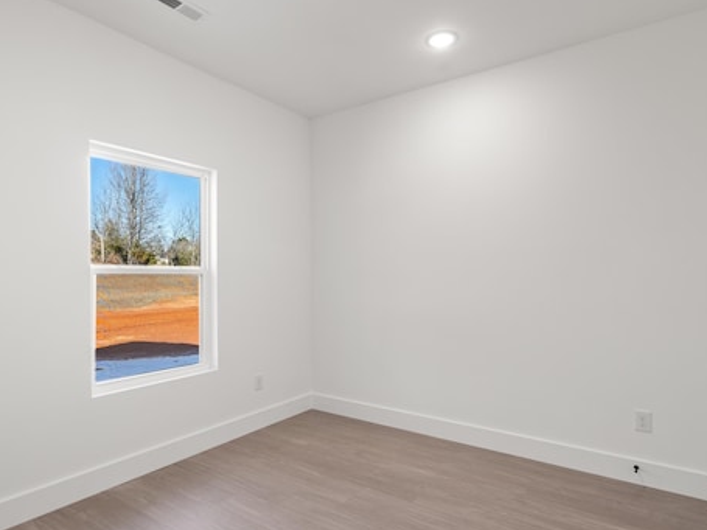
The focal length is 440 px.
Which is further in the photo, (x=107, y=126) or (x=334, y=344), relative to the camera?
(x=334, y=344)

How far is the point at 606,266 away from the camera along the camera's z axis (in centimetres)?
288

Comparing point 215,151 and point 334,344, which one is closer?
point 215,151

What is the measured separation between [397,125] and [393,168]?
1.21 feet

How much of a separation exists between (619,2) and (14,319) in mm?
3785

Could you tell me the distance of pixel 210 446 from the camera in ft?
10.7

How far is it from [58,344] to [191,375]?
96cm

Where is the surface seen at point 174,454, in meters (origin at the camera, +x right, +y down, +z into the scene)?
(-1.27, 1.35, 3.00)

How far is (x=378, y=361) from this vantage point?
3884 mm

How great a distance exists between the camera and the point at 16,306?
7.58 feet

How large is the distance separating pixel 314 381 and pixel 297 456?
3.93 ft

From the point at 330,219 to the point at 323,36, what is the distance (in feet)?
5.54

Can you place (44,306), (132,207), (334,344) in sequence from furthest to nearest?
(334,344)
(132,207)
(44,306)

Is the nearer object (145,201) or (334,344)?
(145,201)

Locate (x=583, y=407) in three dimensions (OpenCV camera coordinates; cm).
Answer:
(154, 97, 292)

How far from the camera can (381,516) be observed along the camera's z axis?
7.61 ft

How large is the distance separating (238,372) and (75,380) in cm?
126

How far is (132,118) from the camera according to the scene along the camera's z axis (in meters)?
2.91

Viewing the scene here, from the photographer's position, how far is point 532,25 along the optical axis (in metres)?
2.81

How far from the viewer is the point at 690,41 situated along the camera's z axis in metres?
2.68

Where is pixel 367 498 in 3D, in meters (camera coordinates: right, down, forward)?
(0.08, 1.39, 2.52)

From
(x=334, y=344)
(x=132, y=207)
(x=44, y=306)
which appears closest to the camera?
(x=44, y=306)

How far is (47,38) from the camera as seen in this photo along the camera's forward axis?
250 centimetres
